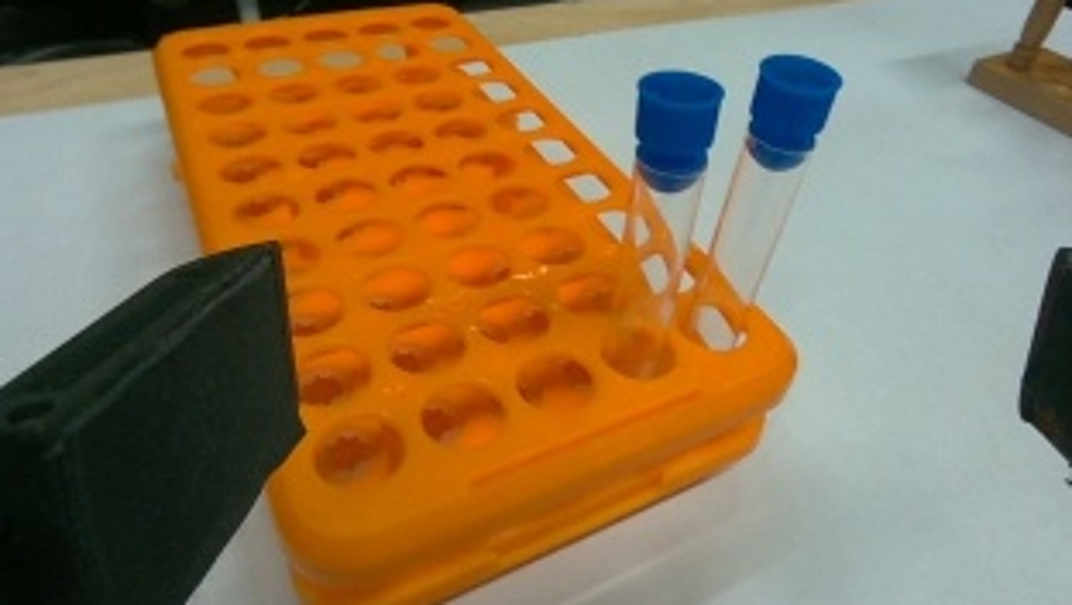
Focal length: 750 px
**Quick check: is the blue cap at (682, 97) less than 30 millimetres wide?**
yep

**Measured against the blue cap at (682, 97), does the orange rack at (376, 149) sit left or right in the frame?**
left

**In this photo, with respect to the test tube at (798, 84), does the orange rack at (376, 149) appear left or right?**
left

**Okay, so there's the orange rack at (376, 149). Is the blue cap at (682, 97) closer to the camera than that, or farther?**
closer

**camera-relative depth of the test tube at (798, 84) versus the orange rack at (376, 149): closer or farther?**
closer

